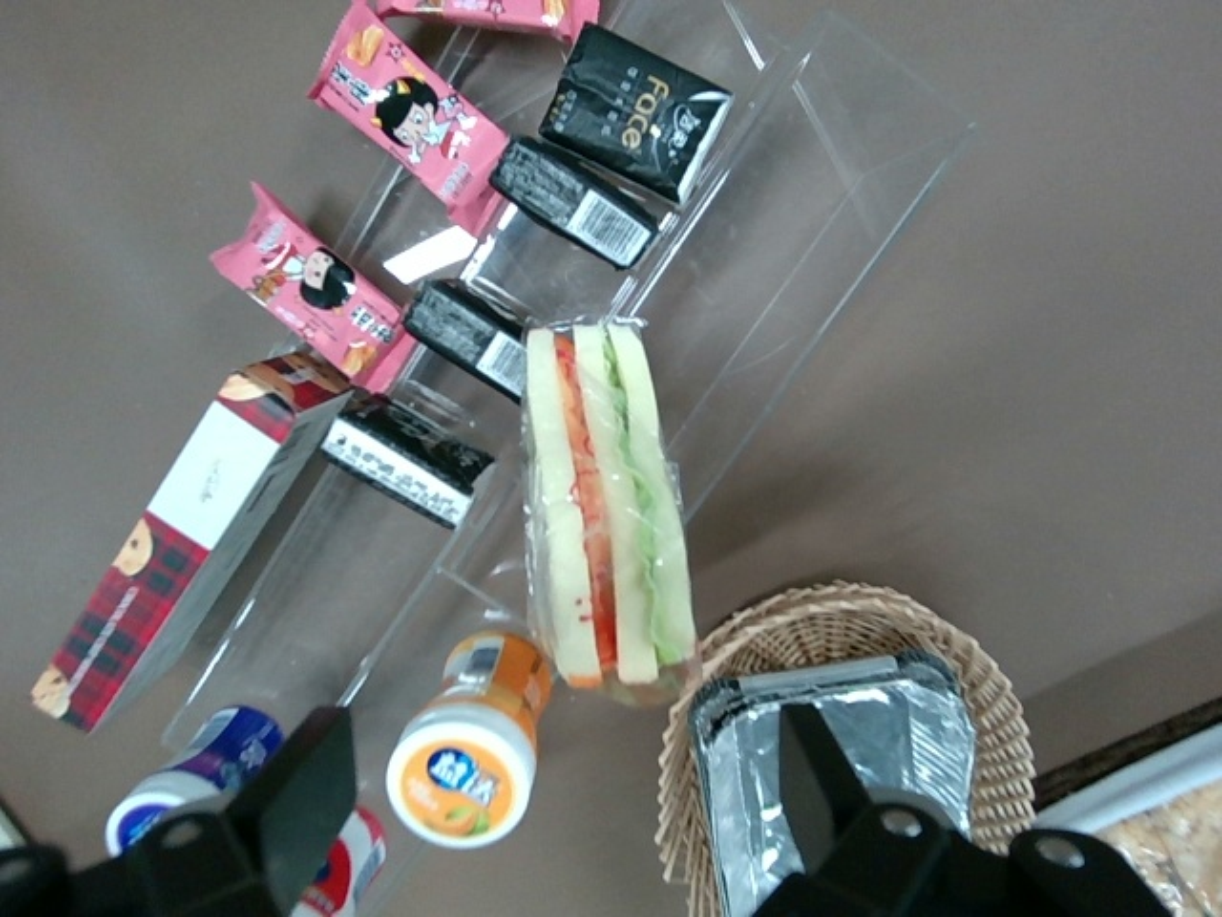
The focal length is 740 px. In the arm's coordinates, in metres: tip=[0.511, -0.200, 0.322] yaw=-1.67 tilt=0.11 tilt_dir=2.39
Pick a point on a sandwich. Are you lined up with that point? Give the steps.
Sandwich: at (608, 553)
Spot straight below the gripper: (611, 552)
Offset right in the image ≈ -0.001 m
Offset up in the image ≈ 0.000 m
Image right, in the arm's axes = (cos(yaw), sin(yaw)) = (cos(-1.67), sin(-1.67)) = (-0.099, -0.995)
Image up, in the arm's axes = (-sin(yaw), cos(yaw)) = (0.995, -0.099)
Move = offset right · image right + offset up · image up = -0.001 · (-0.099, -0.995) + 0.000 · (0.995, -0.099) = (0.000, 0.001) m
New position = tip + move = (0.511, -0.200) + (0.000, 0.001) = (0.511, -0.199) m
Distance to move = √(0.000² + 0.001²) = 0.001 m
Lined up (within 0.02 m)? 0.001 < 0.02, so yes
